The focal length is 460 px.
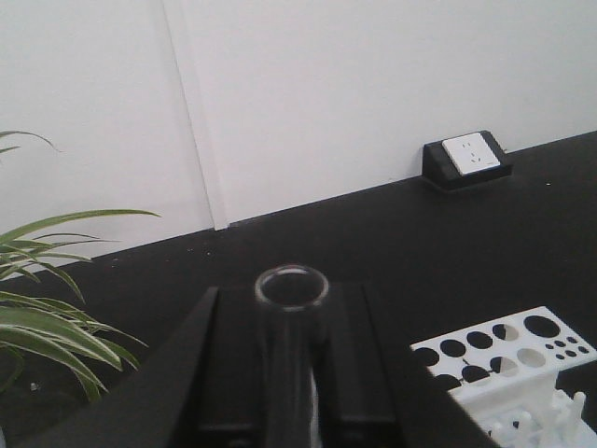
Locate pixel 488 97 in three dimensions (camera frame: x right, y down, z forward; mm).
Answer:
(401, -216, 936)

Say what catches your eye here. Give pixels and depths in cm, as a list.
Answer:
- wall socket (475, 152): 91.5 cm

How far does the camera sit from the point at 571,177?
0.891 m

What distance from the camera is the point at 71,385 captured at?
0.569 metres

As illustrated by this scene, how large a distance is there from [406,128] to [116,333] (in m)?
0.632

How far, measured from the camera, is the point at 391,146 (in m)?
0.915

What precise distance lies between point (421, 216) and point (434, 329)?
0.925 feet

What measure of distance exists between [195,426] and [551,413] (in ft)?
1.541

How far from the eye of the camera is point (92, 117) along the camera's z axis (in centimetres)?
72.4

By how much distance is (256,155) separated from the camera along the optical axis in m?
0.836

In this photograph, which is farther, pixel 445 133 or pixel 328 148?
pixel 445 133

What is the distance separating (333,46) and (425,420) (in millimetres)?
785

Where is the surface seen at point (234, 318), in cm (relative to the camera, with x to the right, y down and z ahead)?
(-1.3, 2.7, 11.0)

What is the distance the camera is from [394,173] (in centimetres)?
94.6

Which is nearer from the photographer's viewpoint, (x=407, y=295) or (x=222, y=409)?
(x=222, y=409)

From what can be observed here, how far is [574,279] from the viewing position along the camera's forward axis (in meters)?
0.641

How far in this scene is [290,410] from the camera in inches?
3.13

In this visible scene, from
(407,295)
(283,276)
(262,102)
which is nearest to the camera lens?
(283,276)
